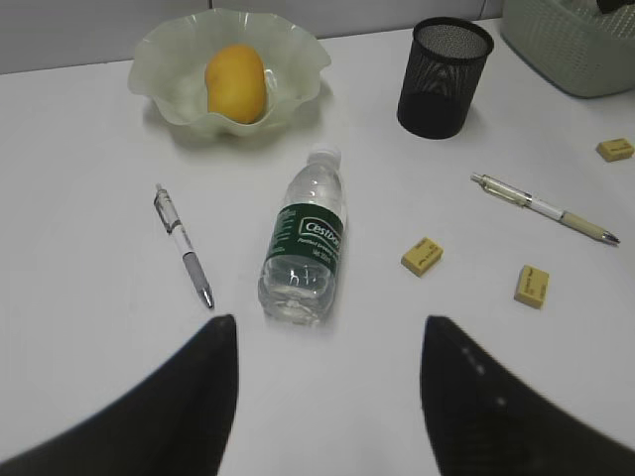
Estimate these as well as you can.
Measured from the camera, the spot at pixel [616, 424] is 347 mm away.
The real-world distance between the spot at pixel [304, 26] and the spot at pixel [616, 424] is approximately 557 mm.
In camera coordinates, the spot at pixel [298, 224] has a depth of 382 mm.
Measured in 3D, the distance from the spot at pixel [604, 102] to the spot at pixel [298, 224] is 448 mm.
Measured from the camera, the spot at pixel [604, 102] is 598 mm away.
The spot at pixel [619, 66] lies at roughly 545 mm from the camera.
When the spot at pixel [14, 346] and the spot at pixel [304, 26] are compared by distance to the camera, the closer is the spot at pixel [14, 346].
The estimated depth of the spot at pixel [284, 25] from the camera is 586 mm.
